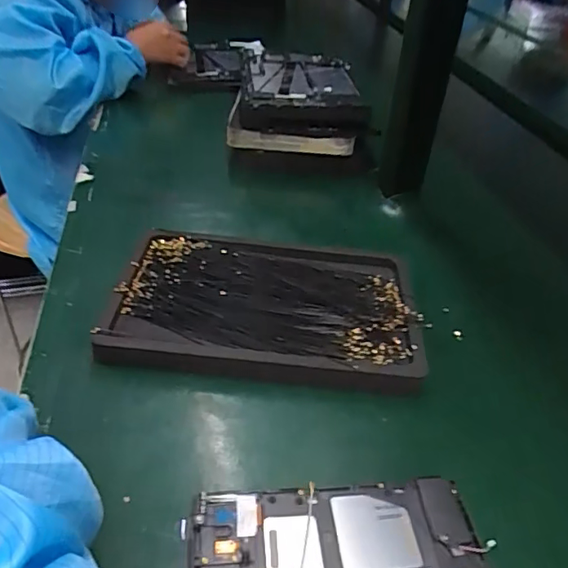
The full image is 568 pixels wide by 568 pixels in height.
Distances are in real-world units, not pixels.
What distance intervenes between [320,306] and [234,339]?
7.8 cm

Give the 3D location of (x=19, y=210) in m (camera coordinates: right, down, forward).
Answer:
(-0.534, -0.149, 1.061)

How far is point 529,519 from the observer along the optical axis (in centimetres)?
31.6

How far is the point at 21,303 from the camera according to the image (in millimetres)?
1433

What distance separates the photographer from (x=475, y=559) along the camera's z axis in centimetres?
27.2

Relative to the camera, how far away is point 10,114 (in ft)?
2.67

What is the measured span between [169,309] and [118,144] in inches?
17.77

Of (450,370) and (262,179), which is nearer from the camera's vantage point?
(450,370)

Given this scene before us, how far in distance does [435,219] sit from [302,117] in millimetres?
191

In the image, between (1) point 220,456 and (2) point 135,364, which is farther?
(2) point 135,364

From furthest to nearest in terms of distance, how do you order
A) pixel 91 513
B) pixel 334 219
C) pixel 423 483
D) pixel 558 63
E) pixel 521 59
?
pixel 521 59
pixel 558 63
pixel 334 219
pixel 423 483
pixel 91 513

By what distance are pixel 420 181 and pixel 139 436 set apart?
41.1 cm

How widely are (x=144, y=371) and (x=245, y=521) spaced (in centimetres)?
15.0

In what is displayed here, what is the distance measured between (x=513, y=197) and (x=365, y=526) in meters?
0.48

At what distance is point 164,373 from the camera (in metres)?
0.39

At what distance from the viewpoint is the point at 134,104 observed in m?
0.83

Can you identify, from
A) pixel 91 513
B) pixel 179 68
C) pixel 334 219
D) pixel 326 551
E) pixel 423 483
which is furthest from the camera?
pixel 179 68

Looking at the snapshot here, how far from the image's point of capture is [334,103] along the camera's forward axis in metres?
0.61

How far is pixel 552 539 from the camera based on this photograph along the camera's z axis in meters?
0.31

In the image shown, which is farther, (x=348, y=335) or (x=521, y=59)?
(x=521, y=59)

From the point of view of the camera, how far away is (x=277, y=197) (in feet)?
2.14

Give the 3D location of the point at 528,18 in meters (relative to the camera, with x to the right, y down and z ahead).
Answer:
(0.575, -0.624, 1.233)

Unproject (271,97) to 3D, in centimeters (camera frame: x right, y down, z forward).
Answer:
(-1.5, -21.8, 61.2)
